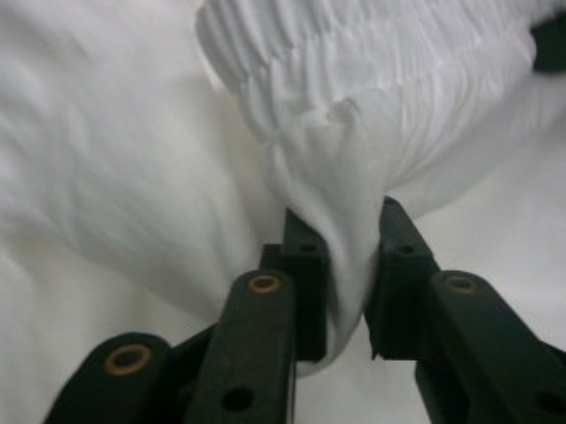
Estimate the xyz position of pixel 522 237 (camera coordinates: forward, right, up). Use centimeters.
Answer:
(19.0, 12.3, -1.3)

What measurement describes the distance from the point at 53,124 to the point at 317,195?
0.184 metres

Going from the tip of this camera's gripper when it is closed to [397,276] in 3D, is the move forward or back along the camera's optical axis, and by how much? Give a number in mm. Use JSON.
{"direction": "back", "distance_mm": 31}

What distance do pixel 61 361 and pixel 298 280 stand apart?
140 millimetres

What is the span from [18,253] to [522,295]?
0.242 m

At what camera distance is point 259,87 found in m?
0.111

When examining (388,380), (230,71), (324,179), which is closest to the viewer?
(324,179)

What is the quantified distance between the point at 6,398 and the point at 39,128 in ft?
0.439

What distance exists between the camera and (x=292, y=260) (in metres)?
0.080

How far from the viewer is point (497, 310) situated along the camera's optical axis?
63 mm

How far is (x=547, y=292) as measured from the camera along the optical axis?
174mm

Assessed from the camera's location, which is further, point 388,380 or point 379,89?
point 388,380

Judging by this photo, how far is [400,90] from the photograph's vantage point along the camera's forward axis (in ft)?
0.347

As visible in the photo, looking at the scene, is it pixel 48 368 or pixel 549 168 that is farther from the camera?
pixel 549 168

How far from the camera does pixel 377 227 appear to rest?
3.48 inches

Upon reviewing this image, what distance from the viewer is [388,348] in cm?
8.2

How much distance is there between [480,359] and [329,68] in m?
0.082

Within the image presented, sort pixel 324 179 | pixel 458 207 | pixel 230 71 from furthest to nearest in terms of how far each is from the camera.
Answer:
pixel 458 207
pixel 230 71
pixel 324 179

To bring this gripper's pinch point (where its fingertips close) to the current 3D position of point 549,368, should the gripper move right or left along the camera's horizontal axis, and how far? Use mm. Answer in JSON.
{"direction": "right", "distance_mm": 25}

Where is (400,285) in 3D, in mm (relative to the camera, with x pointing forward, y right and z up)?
(77, 24, -15)

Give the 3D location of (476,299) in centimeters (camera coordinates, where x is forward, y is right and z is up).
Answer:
(6.5, 3.4, -1.5)

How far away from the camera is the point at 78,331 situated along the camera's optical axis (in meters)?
0.174

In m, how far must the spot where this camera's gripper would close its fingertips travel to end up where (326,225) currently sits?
0.018

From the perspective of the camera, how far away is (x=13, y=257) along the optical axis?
0.191 metres

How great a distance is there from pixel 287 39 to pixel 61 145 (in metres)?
0.154

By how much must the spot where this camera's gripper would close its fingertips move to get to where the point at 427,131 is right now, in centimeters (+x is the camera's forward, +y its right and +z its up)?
(0.5, 3.2, 2.0)
